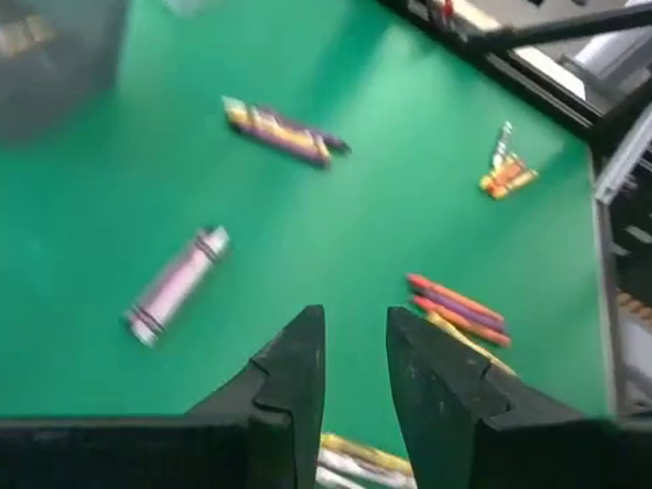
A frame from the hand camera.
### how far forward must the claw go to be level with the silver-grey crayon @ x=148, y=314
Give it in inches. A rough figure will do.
5 inches

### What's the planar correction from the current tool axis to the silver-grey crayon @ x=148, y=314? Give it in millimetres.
110 millimetres to the left, 69 millimetres down

